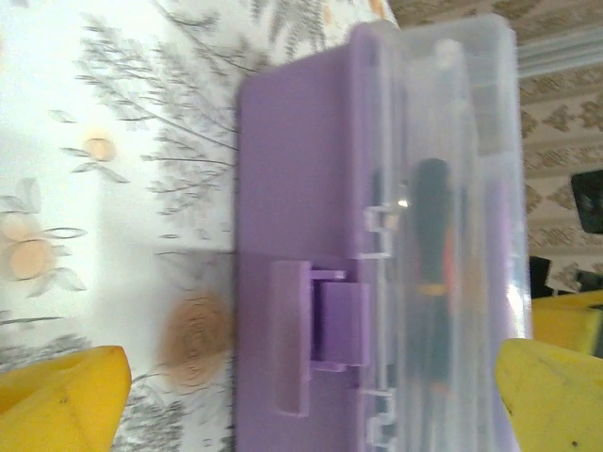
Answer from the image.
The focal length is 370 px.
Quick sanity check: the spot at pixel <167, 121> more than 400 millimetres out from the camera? No.
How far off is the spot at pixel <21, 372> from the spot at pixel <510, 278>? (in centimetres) 15.0 centimetres.
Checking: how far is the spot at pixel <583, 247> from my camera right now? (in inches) 24.6 inches.
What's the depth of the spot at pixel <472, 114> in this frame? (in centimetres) 14.7 centimetres.
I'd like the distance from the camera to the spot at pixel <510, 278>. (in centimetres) 13.7 centimetres.
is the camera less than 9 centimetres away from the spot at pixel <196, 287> No.
